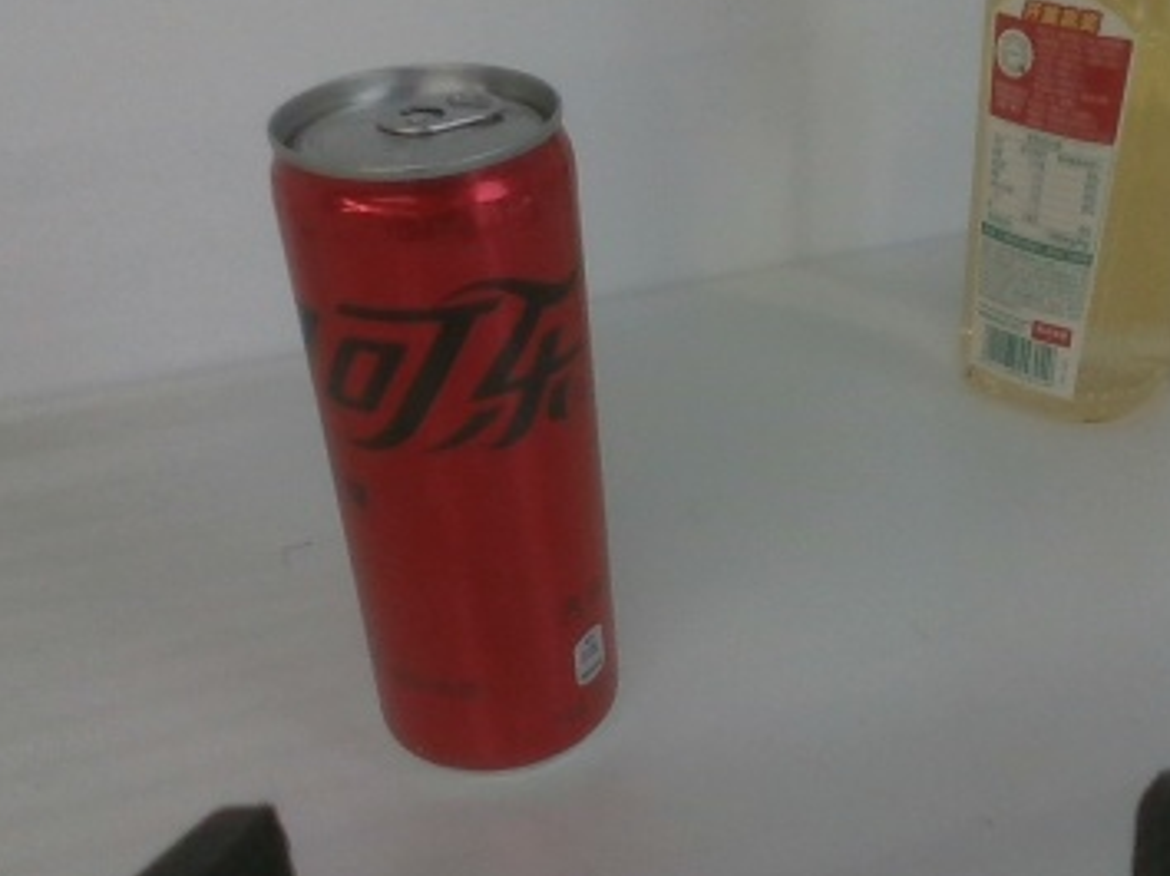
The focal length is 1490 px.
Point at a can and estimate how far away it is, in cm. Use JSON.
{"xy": [454, 418], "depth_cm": 27.8}
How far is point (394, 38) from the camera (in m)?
0.473
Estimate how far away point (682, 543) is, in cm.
42.7
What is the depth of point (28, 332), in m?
0.486
